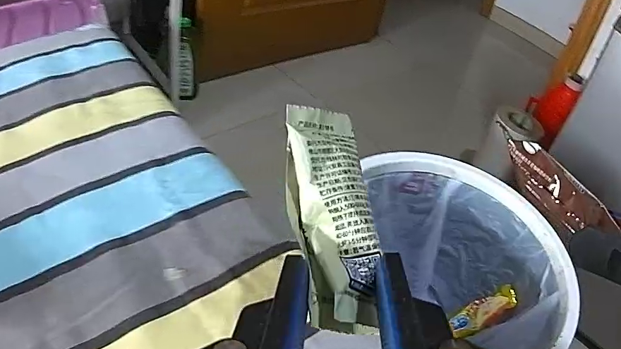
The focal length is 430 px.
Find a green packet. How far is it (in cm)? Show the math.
Pixel: (328, 199)
Endpoints: (292, 227), (370, 210)
Size in pixels = √((370 - 292)² + (227 - 210)²) = 80 px
True size ≈ 2.6 cm
Depth = focal length × true size / size in pixels = 430 × 2.6 / 80 = 14.0 cm
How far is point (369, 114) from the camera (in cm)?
131.7
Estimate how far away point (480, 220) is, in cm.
42.9
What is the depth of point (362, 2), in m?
1.55
